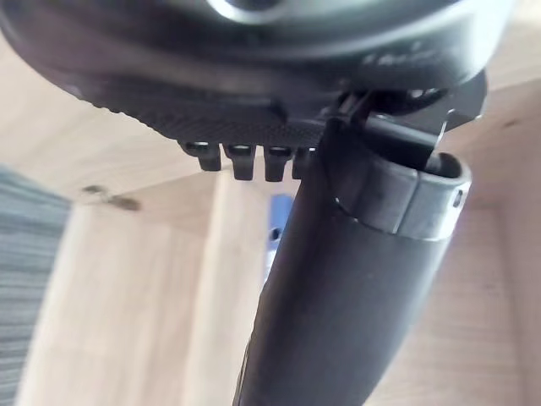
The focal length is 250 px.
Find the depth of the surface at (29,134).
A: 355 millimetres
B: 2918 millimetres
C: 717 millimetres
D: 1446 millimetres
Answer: A
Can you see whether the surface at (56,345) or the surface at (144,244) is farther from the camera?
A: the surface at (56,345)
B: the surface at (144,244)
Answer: B
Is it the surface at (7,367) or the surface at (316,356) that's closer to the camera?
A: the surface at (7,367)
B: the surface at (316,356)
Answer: B
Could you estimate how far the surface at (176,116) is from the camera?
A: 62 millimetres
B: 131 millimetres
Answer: A
